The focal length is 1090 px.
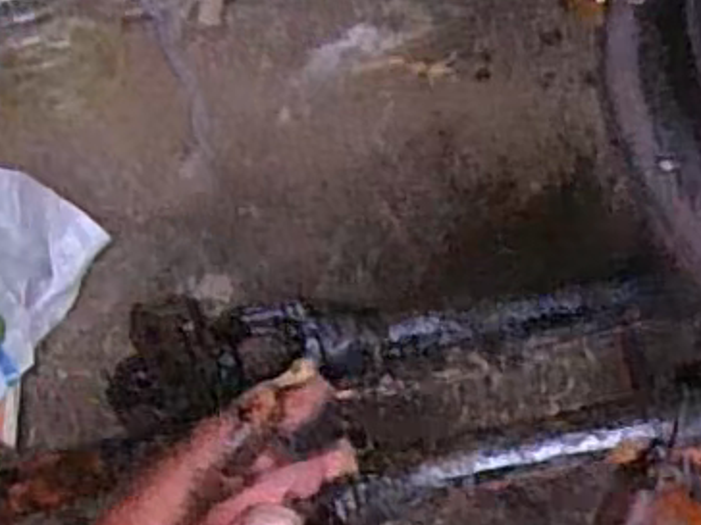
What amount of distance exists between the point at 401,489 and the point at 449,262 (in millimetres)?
709

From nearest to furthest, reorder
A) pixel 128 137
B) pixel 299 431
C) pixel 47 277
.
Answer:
pixel 299 431, pixel 47 277, pixel 128 137

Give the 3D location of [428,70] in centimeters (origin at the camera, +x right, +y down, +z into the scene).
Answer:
(8.9, -21.7, 123.6)

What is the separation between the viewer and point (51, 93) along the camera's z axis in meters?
1.277

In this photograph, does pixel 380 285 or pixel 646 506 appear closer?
pixel 646 506

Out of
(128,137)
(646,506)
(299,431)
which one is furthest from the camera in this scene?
(128,137)

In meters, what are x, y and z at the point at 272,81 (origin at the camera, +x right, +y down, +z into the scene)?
(-0.090, -0.210, 1.284)

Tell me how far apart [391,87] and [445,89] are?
6.5cm

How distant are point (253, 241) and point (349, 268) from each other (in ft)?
0.357

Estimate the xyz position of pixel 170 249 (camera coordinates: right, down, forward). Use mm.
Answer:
(-181, -13, 1105)

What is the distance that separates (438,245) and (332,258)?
0.342ft

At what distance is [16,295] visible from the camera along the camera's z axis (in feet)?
3.202

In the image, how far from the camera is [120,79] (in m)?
1.295

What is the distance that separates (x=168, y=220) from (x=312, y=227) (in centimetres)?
15.4

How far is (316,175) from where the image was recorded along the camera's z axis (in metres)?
1.154

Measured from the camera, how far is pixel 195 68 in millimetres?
1300

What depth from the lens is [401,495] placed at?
342 millimetres

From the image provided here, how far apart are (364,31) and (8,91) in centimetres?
42.2

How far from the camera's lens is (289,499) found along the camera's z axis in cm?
27.8

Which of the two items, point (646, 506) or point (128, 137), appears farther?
point (128, 137)

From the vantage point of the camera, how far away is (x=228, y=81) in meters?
1.283

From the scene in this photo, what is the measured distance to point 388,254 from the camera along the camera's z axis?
106.0 centimetres

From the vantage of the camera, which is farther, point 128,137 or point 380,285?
point 128,137
